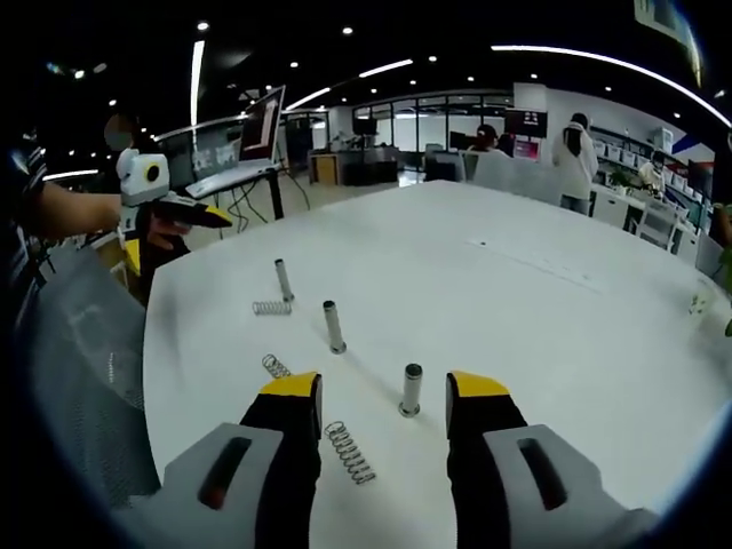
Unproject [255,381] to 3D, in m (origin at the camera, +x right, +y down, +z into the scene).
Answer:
(-0.116, 0.106, 0.195)

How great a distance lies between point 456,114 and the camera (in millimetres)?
4359

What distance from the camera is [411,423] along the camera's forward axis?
0.528ft

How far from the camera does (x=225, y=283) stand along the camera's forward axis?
0.358 metres

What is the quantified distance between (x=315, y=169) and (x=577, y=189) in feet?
17.183

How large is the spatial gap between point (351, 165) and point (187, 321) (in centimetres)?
507.7

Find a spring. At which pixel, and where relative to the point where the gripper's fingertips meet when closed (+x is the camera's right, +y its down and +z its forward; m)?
[349, 453], offset (-0.023, 0.072, 0.014)

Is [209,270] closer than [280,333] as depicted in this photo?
No

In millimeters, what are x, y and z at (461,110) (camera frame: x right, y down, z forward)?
(1896, -3560, 4255)

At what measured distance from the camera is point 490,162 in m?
1.056

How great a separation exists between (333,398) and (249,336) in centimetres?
13.3

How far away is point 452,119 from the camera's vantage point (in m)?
4.468

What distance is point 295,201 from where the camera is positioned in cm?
378.3

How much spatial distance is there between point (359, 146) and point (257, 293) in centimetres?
543.4

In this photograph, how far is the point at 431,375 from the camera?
0.662 feet

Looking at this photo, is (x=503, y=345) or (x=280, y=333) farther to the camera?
(x=280, y=333)

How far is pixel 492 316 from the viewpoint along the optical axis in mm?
265

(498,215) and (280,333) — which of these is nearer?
(280,333)
